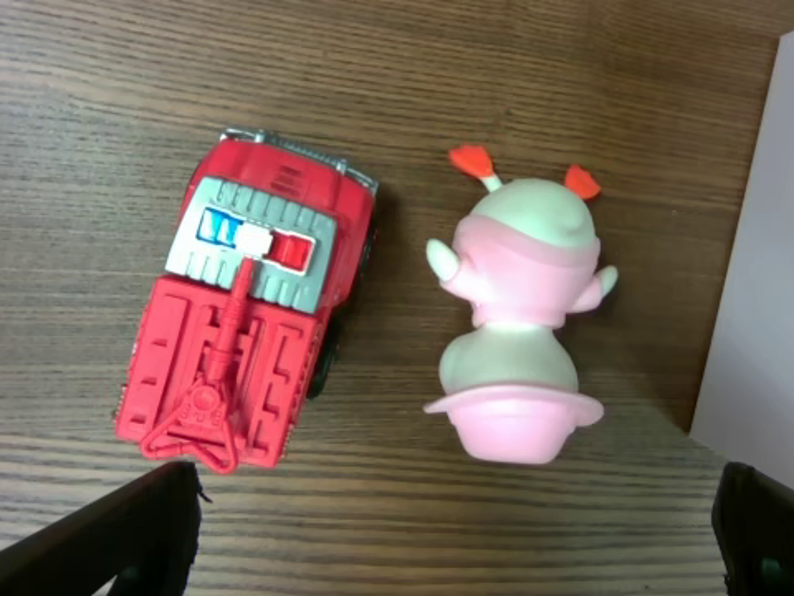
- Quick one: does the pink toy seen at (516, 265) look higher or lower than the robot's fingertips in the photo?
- Higher
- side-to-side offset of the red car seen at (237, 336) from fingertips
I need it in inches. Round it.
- 2 in to the left
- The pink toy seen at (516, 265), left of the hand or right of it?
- Right
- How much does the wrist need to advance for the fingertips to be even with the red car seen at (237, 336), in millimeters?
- 55 mm
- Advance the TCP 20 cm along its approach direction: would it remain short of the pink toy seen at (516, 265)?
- No
